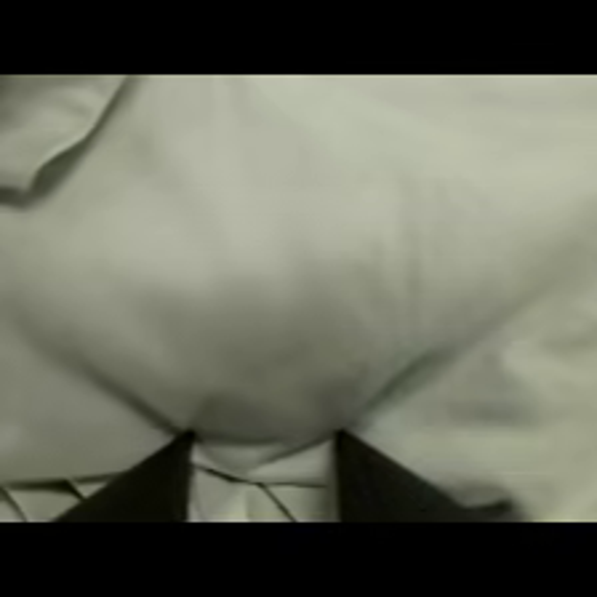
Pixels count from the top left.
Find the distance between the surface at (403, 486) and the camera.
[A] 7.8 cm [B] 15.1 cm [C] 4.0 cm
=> [B]
